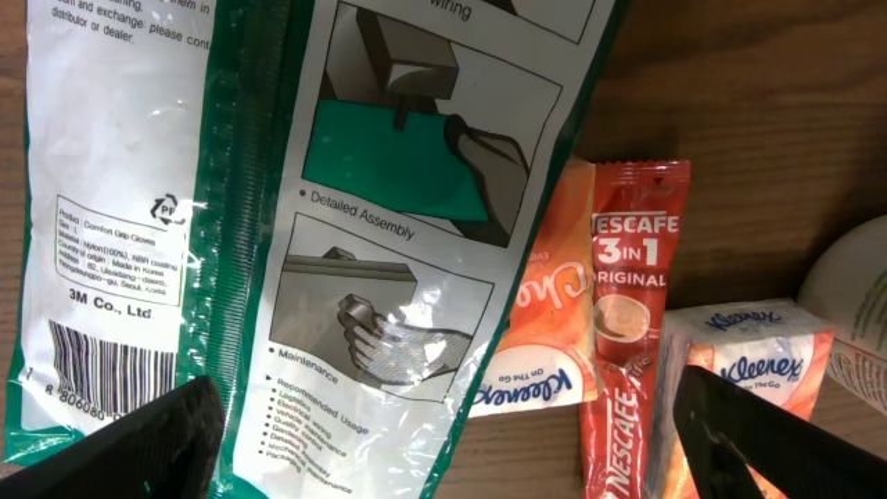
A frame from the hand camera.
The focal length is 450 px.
Q1. how much sideways and how much vertical for the gripper to target the green packet
a. right: 0.03 meters; up: 0.05 meters
b. left: 0.03 meters; down: 0.05 meters
c. left: 0.03 meters; up: 0.05 meters
d. right: 0.03 meters; down: 0.05 meters
A1. c

Q2. In which direction and by how much should the end effector translate sideways to align with the barcode?
a. right: 0.09 meters
b. left: 0.09 meters
A2. b

